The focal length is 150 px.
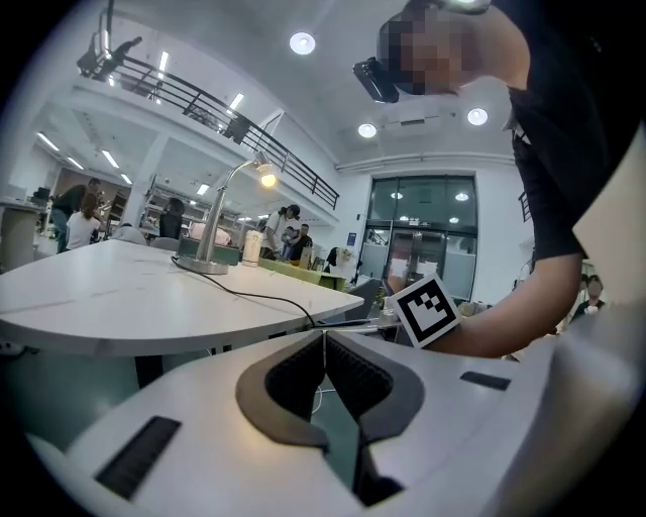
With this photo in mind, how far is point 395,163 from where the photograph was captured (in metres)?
4.39

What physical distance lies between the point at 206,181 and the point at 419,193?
20.768 ft

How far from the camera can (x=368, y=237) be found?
200.10 inches

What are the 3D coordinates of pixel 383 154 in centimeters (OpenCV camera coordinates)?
(205.6, -356.9, 447.8)

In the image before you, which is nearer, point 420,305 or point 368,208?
point 420,305

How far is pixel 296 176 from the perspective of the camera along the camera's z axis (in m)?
4.10

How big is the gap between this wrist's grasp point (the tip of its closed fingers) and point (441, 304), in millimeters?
122

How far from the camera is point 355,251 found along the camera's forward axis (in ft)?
16.19

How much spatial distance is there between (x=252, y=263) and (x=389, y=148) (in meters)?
5.81

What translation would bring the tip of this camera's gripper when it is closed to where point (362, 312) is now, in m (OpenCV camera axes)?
(0.305, 0.378, 1.042)

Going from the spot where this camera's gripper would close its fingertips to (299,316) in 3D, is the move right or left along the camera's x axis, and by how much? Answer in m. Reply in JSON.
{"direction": "left", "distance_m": 0.044}

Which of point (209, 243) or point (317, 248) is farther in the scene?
point (317, 248)

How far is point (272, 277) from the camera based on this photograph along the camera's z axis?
55.8 centimetres

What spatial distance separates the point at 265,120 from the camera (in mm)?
3883

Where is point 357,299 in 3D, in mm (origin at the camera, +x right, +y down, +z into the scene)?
(107, 128, 459)

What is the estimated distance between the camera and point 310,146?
4.31 meters

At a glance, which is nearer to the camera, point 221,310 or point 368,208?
point 221,310

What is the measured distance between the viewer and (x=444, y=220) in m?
3.72

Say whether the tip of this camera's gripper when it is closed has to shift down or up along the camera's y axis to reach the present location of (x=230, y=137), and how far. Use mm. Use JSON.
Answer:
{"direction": "up", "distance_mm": 2745}

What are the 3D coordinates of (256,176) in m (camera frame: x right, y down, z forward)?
(-1.458, -1.805, 2.960)

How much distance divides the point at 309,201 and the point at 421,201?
3.53 meters

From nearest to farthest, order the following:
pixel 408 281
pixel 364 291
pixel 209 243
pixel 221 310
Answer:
pixel 221 310 → pixel 209 243 → pixel 364 291 → pixel 408 281

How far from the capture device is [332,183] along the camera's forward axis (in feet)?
17.68

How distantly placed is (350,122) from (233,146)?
3756 millimetres

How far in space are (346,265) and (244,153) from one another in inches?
160.52

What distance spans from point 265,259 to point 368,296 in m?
1.62

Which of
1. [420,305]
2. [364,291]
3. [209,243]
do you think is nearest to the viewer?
[420,305]
